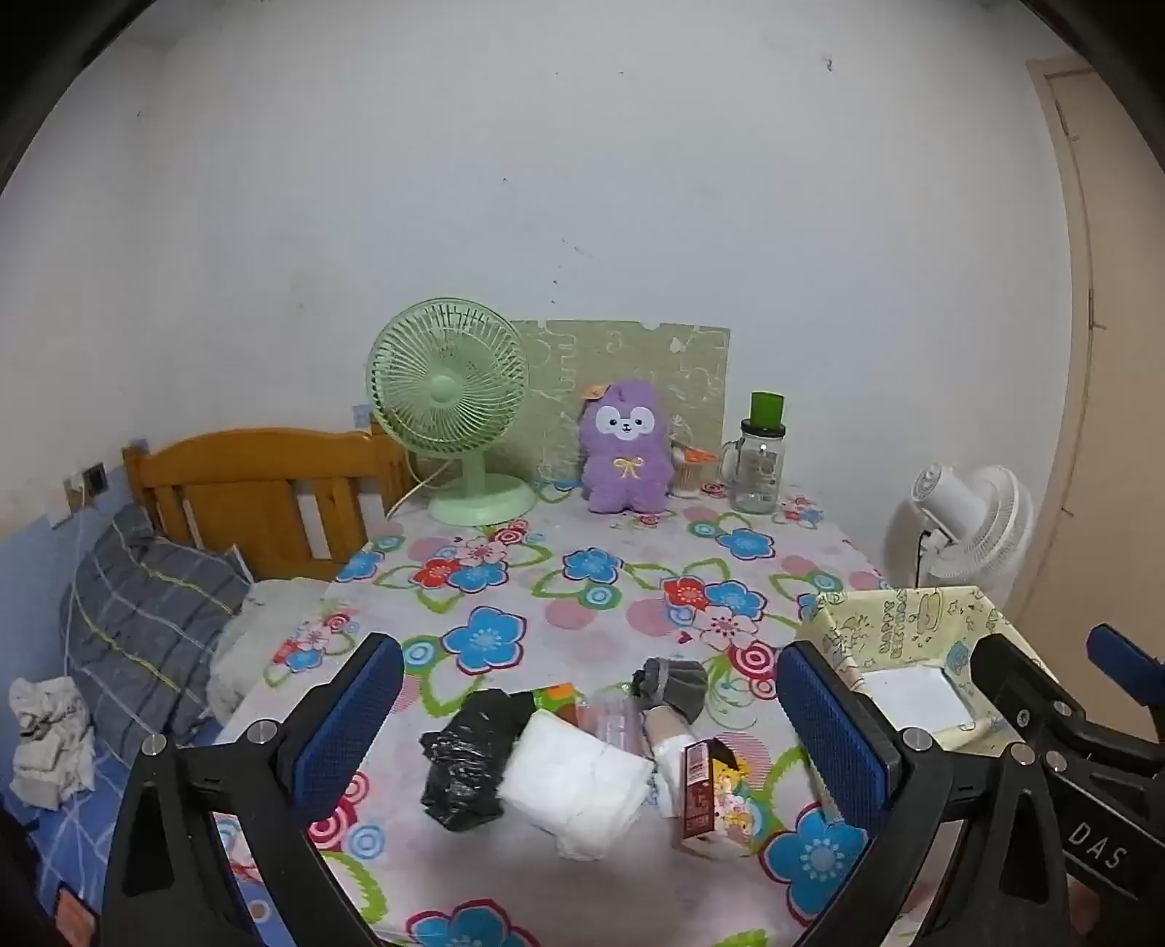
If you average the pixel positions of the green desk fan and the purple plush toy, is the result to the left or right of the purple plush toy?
left

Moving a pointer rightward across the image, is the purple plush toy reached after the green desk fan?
yes

